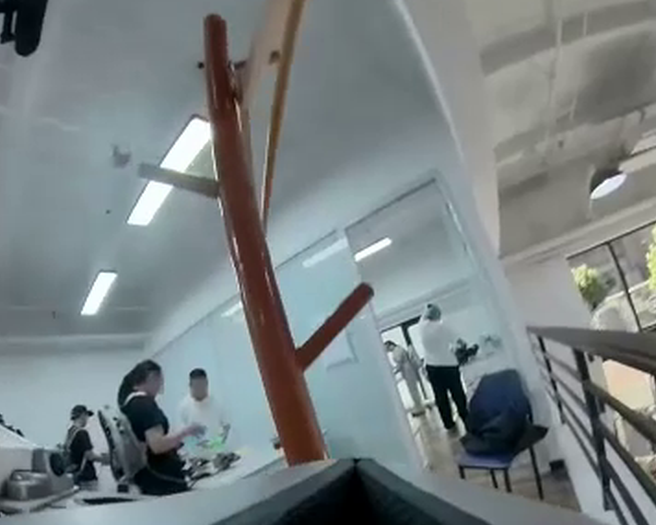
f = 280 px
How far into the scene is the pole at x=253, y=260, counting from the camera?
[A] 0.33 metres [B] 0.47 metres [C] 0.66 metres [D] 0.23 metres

D

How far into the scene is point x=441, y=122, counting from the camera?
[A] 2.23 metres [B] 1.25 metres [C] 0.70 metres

A

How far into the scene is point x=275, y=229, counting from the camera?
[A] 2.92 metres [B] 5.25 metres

A

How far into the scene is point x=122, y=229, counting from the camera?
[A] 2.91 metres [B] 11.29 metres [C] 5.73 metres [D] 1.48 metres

A

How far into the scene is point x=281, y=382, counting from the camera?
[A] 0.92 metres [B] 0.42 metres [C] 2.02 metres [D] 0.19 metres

D

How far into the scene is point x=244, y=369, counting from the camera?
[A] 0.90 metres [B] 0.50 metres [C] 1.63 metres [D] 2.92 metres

D

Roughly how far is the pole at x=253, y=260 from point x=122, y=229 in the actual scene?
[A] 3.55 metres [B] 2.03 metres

A

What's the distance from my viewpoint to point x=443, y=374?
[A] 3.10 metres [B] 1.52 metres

A

